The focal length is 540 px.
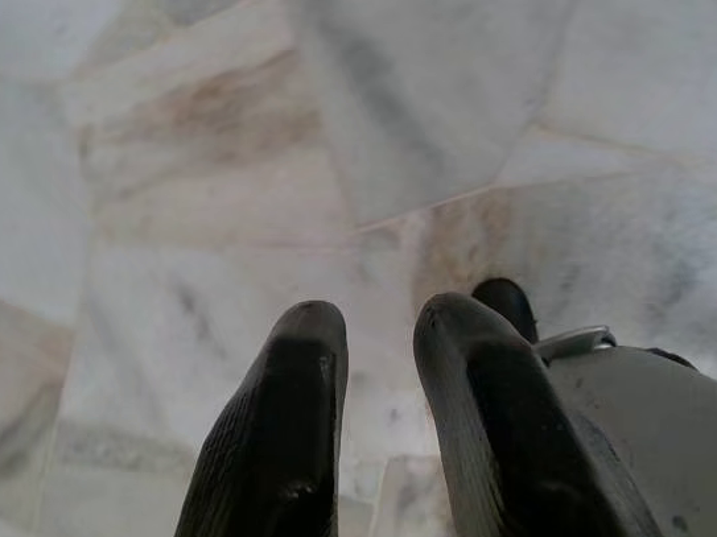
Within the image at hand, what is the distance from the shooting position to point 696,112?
609 mm

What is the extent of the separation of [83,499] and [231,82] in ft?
2.179

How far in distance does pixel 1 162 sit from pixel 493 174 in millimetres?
740

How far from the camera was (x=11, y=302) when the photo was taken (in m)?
0.820

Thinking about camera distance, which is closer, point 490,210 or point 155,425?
point 490,210

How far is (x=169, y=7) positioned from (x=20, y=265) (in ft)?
1.477

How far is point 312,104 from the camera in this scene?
0.672 meters

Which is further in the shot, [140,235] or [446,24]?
[140,235]

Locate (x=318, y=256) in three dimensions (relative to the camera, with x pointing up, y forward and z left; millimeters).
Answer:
(15, 682, 51)

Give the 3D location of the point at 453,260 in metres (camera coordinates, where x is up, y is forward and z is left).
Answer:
(0.010, 0.654, -0.114)

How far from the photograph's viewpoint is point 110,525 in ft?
2.644

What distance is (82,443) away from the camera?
2.632 ft

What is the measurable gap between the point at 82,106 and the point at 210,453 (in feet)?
2.786

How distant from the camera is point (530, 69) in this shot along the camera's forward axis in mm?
631

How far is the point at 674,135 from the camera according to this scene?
61.3cm

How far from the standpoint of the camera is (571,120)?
627mm

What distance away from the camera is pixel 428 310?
4.16 inches

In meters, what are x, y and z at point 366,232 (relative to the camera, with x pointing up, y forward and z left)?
(0.044, 0.669, -0.009)

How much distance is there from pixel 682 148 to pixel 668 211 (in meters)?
0.072

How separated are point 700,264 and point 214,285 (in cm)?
59.1

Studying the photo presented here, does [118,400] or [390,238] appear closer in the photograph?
[390,238]
